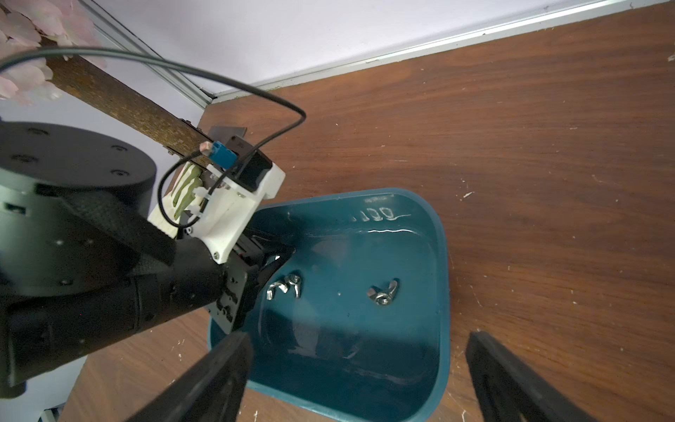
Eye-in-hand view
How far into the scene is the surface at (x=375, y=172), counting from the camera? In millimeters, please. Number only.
313
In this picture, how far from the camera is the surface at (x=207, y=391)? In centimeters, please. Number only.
6.6
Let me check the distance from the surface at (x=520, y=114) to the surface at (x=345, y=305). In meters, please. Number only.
0.268
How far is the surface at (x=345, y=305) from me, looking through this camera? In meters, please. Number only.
0.259
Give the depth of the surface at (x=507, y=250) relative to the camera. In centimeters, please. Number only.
21.3
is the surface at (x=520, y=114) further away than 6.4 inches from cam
yes
